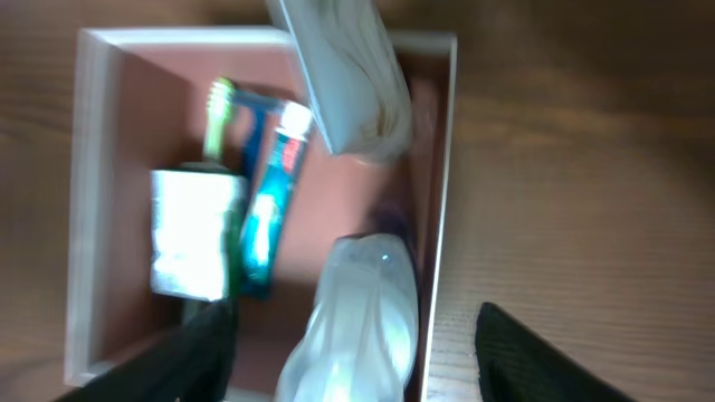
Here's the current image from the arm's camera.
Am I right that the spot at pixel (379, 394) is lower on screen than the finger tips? Yes.
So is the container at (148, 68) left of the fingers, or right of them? Left.
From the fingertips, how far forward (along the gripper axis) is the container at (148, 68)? 16.0 centimetres more.
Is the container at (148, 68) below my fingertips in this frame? No.
